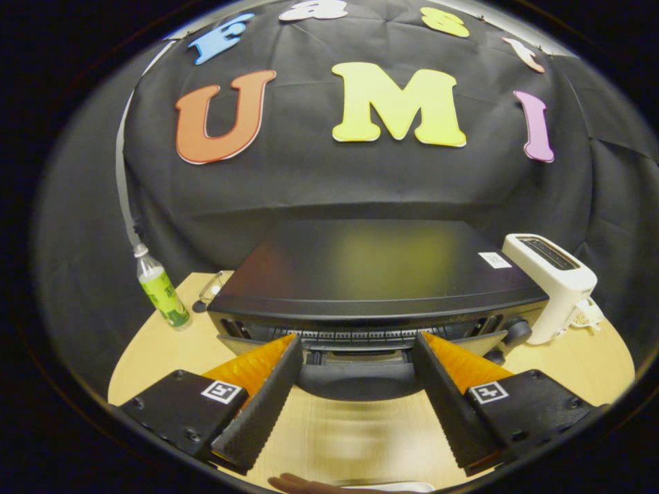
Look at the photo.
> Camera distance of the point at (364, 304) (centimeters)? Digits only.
16.3
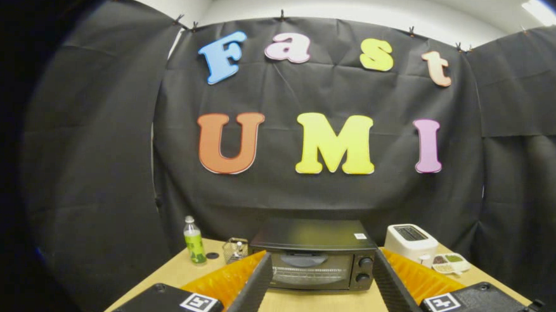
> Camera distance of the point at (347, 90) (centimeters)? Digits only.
91.4
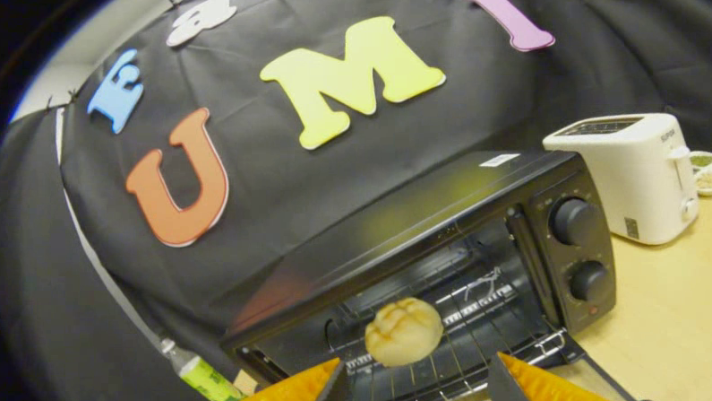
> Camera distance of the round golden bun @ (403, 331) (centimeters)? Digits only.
20.0
